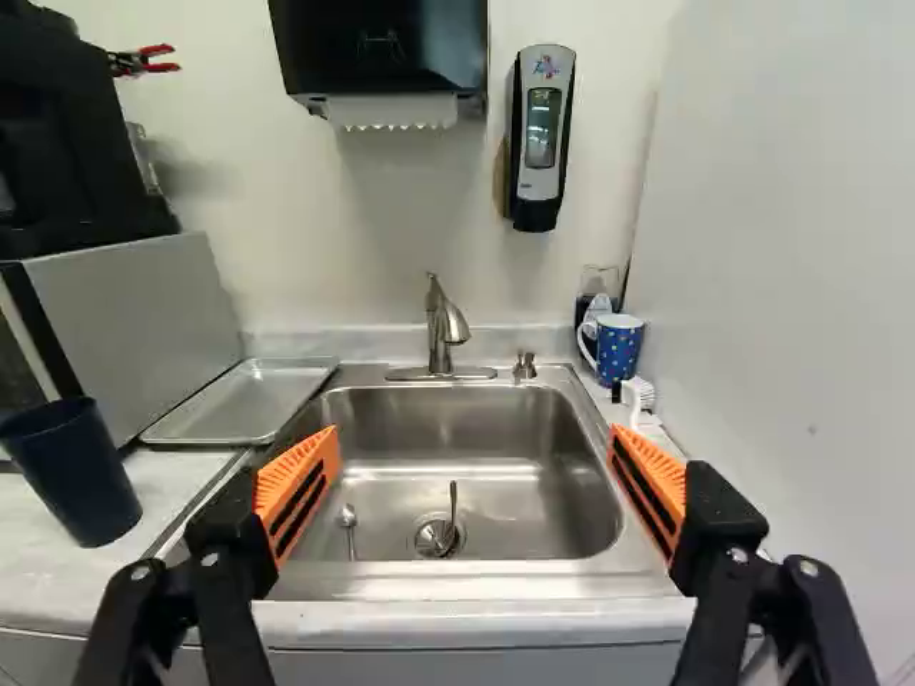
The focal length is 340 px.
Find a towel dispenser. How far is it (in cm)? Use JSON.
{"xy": [382, 49], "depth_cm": 46.2}
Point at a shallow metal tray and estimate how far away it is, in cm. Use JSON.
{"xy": [240, 402], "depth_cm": 69.4}
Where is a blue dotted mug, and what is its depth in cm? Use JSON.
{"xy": [615, 350], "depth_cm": 68.2}
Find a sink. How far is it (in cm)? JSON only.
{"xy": [458, 586], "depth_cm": 36.4}
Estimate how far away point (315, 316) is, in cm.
85.1
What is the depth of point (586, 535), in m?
0.533
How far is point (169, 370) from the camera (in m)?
0.615
